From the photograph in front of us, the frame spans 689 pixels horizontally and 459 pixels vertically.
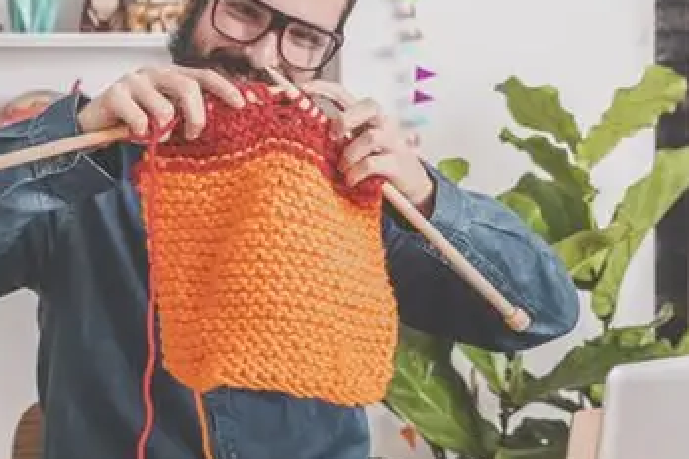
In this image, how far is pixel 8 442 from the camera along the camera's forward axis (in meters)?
3.31

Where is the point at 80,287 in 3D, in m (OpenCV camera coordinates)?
(-0.32, 0.07, 1.82)

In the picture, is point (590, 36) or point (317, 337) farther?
point (590, 36)

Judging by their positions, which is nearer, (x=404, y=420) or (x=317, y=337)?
(x=317, y=337)

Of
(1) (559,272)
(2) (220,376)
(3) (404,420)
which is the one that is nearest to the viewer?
(2) (220,376)

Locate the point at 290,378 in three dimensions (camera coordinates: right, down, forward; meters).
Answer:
(-0.05, 0.13, 1.37)

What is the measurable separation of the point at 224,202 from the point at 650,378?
1.54 feet

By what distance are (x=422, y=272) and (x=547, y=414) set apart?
1.51m

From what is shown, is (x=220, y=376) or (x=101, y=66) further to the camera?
(x=101, y=66)

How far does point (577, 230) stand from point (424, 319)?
117 centimetres

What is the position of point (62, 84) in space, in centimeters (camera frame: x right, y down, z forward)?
(-62, -32, 335)

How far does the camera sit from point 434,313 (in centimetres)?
186

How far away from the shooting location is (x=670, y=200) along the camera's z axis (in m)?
3.00

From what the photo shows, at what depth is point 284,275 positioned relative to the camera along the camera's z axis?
137 centimetres

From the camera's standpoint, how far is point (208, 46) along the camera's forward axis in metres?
1.76

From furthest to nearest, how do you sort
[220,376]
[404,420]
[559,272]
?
[404,420], [559,272], [220,376]

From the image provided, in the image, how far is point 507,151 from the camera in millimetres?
3258

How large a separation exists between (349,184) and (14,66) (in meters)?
2.05

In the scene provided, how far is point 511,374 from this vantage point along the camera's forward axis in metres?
2.99

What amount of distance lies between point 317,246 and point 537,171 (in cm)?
195

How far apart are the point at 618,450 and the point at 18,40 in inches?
91.1

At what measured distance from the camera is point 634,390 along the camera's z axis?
1.08 meters

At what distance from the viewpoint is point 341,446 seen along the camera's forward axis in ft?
6.00
